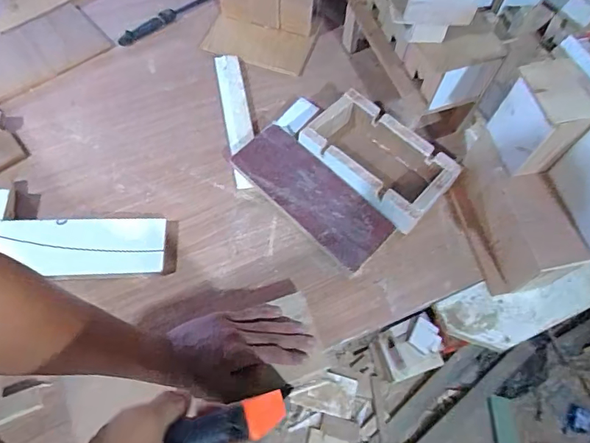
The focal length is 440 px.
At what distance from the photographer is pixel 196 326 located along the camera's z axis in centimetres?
50.5

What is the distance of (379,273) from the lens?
0.601m

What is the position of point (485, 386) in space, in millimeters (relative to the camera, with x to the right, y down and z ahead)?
(514, 446, 1195)

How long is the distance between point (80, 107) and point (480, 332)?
2.212 ft

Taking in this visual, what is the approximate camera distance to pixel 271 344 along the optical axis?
1.628ft

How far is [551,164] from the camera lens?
52.8cm

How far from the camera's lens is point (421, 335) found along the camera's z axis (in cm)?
112.9

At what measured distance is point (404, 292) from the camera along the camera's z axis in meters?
0.592

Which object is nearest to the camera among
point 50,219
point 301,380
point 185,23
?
point 301,380

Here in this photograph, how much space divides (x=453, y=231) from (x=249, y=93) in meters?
0.394

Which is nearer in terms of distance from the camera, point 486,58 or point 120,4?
point 486,58

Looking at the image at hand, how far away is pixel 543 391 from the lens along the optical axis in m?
1.234

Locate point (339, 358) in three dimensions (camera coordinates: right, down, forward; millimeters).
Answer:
(124, 381, 1228)

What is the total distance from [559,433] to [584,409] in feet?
0.302

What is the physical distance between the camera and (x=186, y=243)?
61.0cm

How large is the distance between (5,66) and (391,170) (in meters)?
0.654

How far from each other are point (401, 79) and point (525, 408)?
99.5 centimetres

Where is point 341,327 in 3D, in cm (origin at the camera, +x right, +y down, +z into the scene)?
(6.0, 13.7, 56.8)

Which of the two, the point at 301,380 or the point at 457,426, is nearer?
the point at 301,380

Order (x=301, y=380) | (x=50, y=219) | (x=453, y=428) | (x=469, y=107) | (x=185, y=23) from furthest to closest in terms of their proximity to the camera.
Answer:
(x=453, y=428) → (x=185, y=23) → (x=469, y=107) → (x=50, y=219) → (x=301, y=380)

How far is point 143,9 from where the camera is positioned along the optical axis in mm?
790

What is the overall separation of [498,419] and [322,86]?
3.260 ft

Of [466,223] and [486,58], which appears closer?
[486,58]
